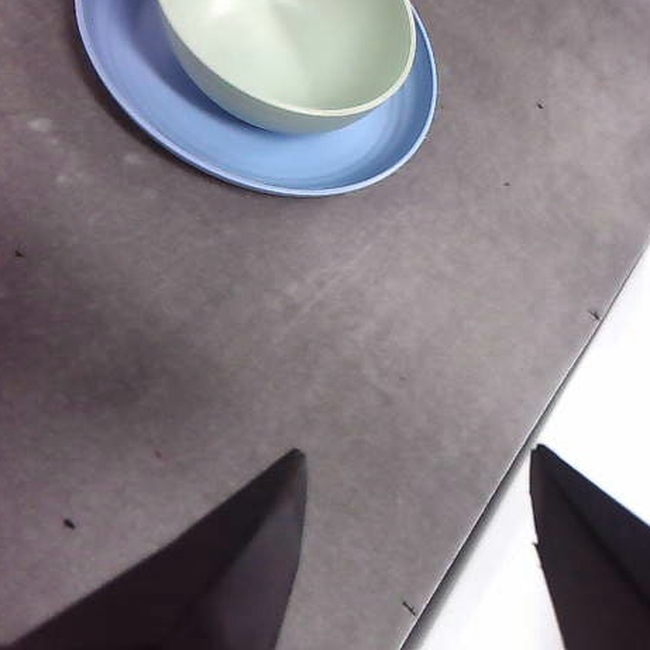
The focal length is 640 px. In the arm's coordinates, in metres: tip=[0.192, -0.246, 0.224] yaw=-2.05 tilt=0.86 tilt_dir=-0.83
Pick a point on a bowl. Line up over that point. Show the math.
Bowl: pixel (286, 45)
Spot straight below the gripper: (259, 551)
Gap right in the image ≈ -0.015 m (measured parallel to the ground, though from here the point appears right of the landing spot)
Gap up in the image ≈ 0.286 m
Image right, in the arm's axes = (cos(yaw), sin(yaw)) = (cos(-2.05), sin(-2.05)) = (-0.461, -0.887)
Image up, in the arm's axes = (-sin(yaw), cos(yaw)) = (0.887, -0.461)
Move = gap right × image right + gap up × image up = -0.015 × (-0.461, -0.887) + 0.286 × (0.887, -0.461) = (0.261, -0.119) m
Target = tip + move = (0.192, -0.246) + (0.261, -0.119) = (0.453, -0.365) m
Length of the move = √(0.261² + (-0.119)²) = 0.287 m
Lined up already (within 0.02 m)? 0.287 ≥ 0.02, so no
